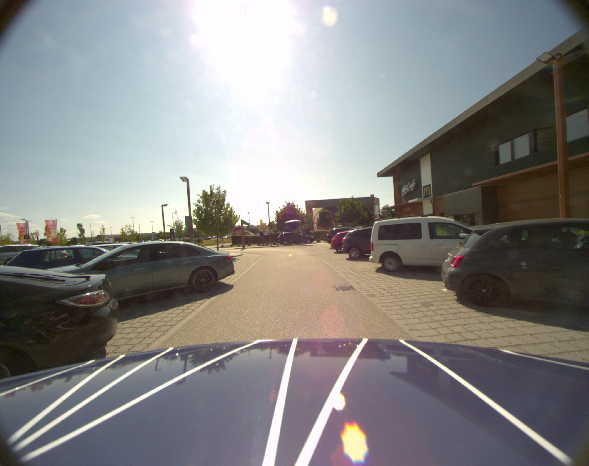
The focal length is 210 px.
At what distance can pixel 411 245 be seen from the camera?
6.57 metres

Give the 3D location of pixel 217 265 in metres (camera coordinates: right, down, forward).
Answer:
(-2.29, 0.89, 6.04)

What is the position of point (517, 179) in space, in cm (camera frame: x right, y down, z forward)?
(1416, -355, 1319)

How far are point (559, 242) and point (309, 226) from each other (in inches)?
2325

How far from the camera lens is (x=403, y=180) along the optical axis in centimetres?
2669

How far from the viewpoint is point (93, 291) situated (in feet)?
9.20

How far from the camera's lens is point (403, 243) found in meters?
6.74

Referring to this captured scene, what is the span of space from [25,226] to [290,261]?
187ft

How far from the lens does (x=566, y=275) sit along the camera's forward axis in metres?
3.06

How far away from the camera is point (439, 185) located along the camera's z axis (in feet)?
66.5

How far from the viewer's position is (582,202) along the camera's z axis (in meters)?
10.4

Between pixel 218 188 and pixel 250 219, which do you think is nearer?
pixel 218 188

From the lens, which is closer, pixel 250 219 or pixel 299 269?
pixel 299 269

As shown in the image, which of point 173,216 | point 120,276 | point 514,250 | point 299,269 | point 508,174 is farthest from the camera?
point 173,216

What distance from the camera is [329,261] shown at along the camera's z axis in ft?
37.6

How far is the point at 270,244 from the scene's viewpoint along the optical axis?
28884 mm

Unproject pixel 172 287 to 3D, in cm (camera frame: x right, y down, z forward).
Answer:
(-308, 130, 515)

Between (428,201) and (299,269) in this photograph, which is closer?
(299,269)

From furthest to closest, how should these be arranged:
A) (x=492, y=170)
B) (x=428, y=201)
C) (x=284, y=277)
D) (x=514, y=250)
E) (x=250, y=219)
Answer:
(x=250, y=219)
(x=428, y=201)
(x=492, y=170)
(x=284, y=277)
(x=514, y=250)

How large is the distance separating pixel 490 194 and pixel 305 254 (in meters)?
13.8

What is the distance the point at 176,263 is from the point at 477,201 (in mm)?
19253

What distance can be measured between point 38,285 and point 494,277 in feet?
22.4

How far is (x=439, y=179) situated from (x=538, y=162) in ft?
26.9
